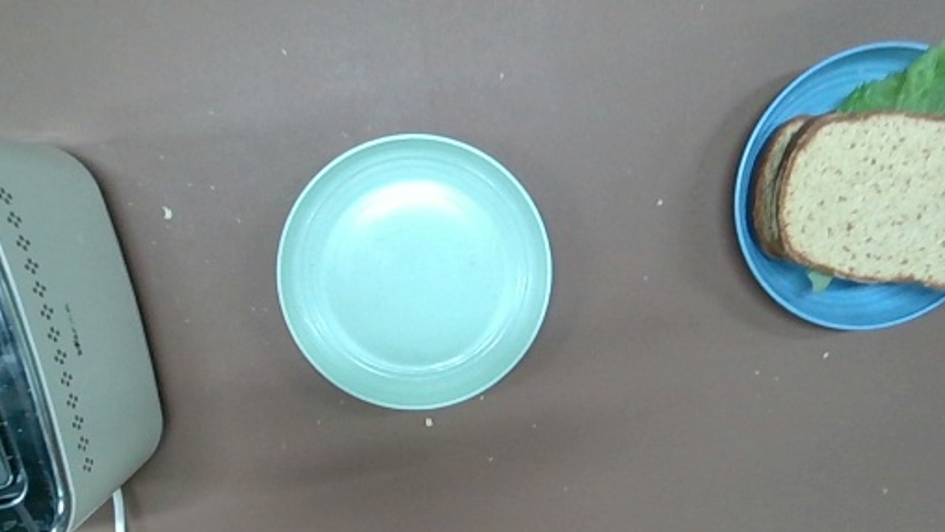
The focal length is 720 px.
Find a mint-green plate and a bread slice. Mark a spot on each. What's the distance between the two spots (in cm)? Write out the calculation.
Mint-green plate: pixel (415, 268), depth ≈ 53.8 cm
Bread slice: pixel (882, 190), depth ≈ 47.6 cm
Difference in the image plane ≈ 31.4 cm
Depth difference = 53.8 - 47.6 = 6.2 cm
Total distance = √(difference in the image plane² + depth difference²) = √(31.4² + 6.2²) = 32.0 cm
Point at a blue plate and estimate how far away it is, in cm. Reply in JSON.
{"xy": [849, 305], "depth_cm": 53.8}
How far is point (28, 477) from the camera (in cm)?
39.2
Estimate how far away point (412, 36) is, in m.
0.508
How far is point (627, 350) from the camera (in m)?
0.557
